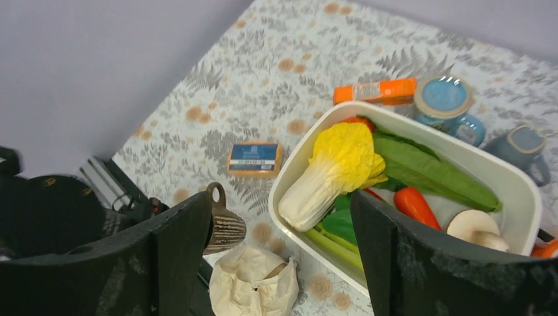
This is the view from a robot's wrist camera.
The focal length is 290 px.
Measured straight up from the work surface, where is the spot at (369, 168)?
about 8.1 centimetres
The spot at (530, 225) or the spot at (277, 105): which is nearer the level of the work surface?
the spot at (277, 105)
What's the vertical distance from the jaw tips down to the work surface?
about 39.9 centimetres
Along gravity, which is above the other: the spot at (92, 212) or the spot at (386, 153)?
the spot at (92, 212)
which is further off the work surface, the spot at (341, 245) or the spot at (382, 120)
the spot at (382, 120)
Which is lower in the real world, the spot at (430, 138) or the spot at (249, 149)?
the spot at (249, 149)
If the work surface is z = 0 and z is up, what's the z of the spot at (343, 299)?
about 0.0 centimetres
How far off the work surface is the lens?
about 53.8 centimetres
